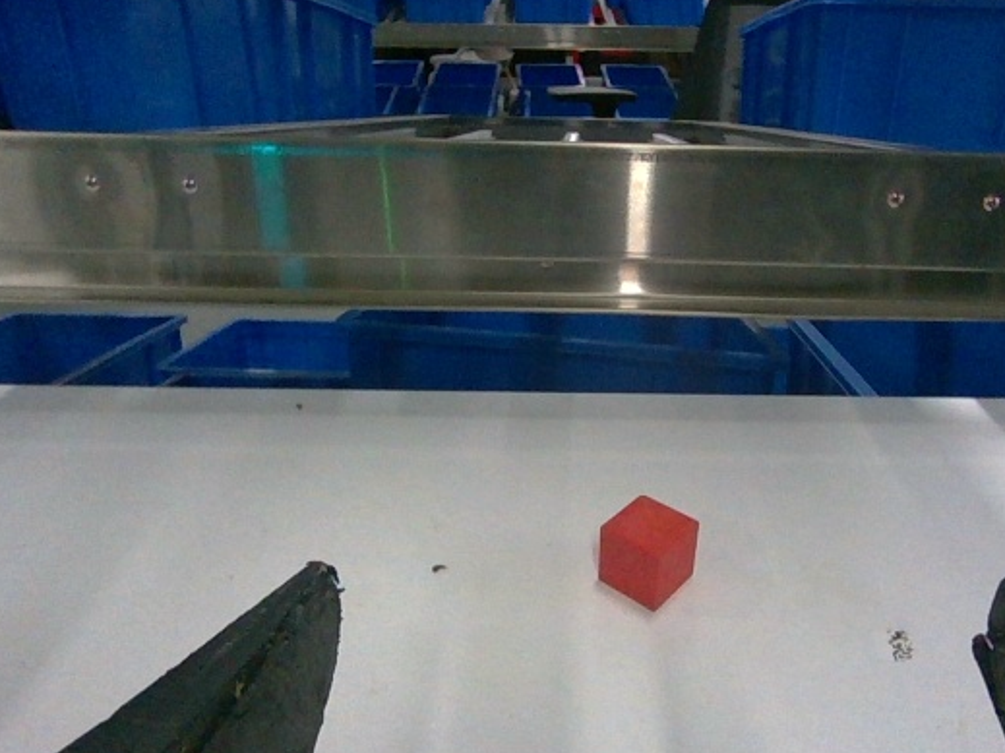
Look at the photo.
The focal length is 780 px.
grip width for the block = 52 millimeters.
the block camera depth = 359 millimeters.
